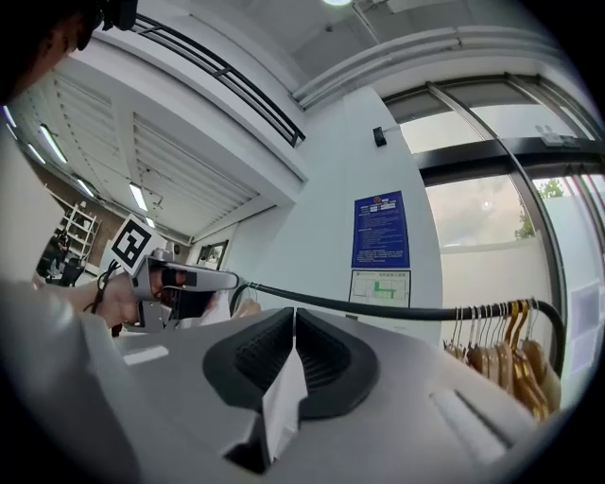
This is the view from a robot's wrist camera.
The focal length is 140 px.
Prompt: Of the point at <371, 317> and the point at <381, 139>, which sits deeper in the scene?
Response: point at <381, 139>

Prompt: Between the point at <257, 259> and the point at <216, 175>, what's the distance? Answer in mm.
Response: 1178

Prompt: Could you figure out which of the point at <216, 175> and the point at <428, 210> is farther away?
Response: point at <216, 175>

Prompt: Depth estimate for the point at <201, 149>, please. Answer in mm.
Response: 896

